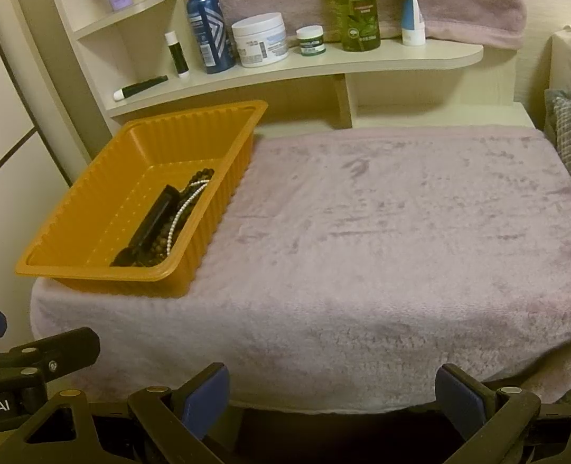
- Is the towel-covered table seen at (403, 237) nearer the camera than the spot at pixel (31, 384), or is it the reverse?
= spot at pixel (31, 384)
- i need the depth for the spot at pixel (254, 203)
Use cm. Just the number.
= 40.2
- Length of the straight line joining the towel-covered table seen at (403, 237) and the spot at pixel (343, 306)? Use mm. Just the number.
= 83
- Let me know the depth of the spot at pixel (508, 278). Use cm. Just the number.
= 26.3
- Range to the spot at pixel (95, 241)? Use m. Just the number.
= 0.428
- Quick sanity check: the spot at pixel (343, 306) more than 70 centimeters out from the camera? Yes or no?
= no
